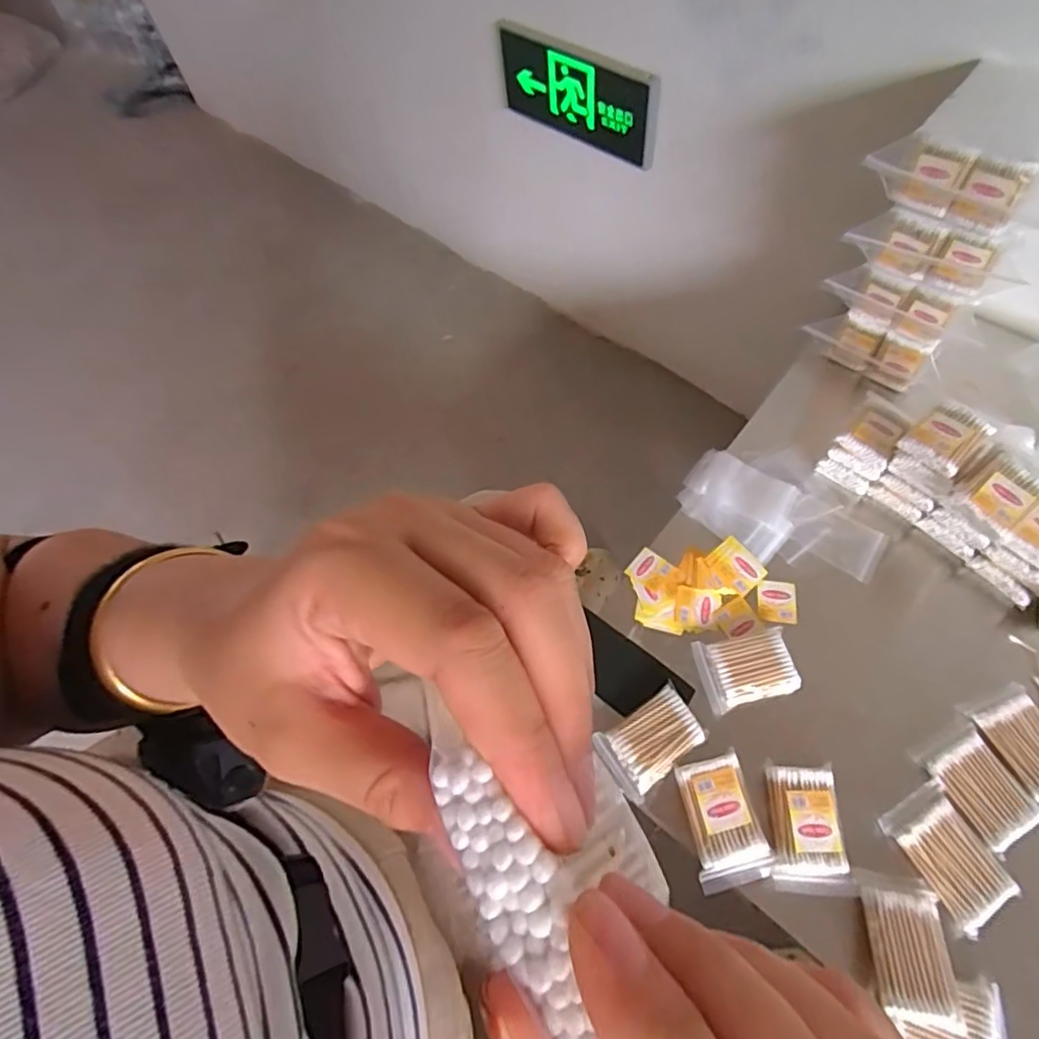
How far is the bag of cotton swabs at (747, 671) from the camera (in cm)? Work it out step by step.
Endpoints: (700, 680), (789, 653)
Real span: about 8.9 cm
Apparent span = sqrt((789 - 700)^2 + (680 - 653)^2) = 93 px
Focal length: about 590 px
Depth = focal length * real span / apparent span = 590 * 8.9 / 93 = 56.5 cm
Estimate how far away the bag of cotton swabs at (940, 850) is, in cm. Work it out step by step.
Endpoints: (904, 798), (992, 917)
Real span: about 11.9 cm
Apparent span = sqrt((992 - 904)^2 + (917 - 798)^2) = 148 px
Depth = focal length * real span / apparent span = 590 * 11.9 / 148 = 47.4 cm
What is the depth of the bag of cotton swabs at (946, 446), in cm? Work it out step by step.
Endpoints: (966, 408), (926, 467)
Real span: about 7.1 cm
Apparent span = sqrt((966 - 926)^2 + (467 - 408)^2) = 71 px
Depth = focal length * real span / apparent span = 590 * 7.1 / 71 = 59.0 cm
